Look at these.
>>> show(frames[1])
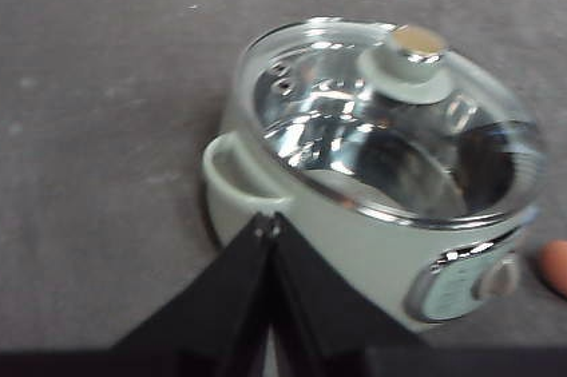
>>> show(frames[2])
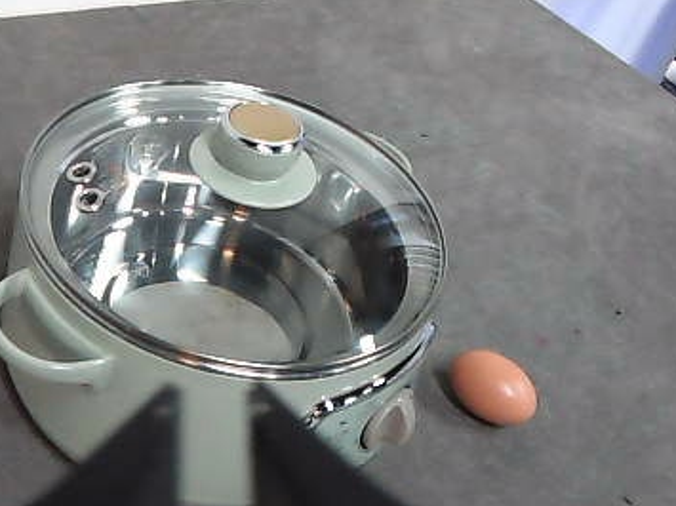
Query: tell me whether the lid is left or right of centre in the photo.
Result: left
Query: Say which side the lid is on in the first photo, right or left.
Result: right
